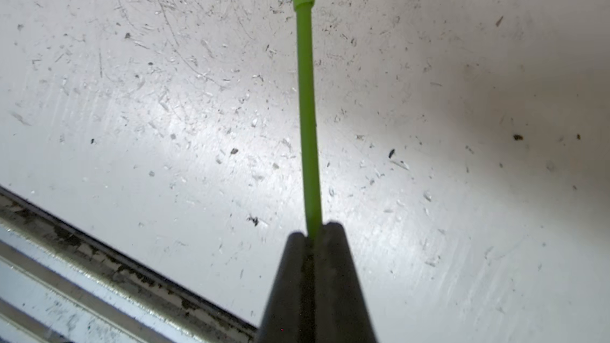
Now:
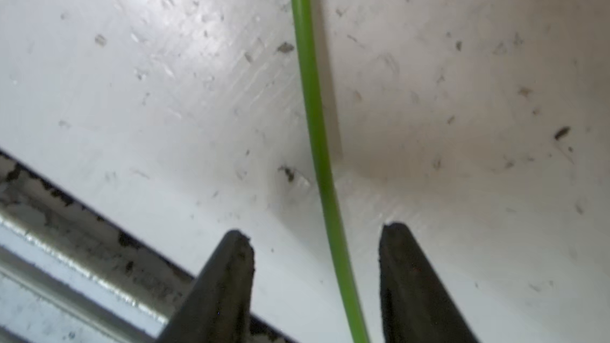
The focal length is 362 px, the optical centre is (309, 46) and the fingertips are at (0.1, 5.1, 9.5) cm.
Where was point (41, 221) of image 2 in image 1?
[137, 292]
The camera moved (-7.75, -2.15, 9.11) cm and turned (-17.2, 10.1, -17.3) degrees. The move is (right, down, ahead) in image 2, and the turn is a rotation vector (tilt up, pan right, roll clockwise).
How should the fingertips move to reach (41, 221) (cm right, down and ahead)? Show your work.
Same point in image 1: (137, 292)
Lens distortion: small, but non-square pixels can throw off triangulation
Depth ≈ 11.9 cm
Right of the camera ≈ -8.9 cm
Down from the camera ≈ 5.4 cm
From the fingertips = (right, down, depth) - fingertips = (-8.9, 5.4, 11.9) - (0.1, 5.1, 9.5) = (-9.0, 0.3, 2.4) cm
Between the fingers? no
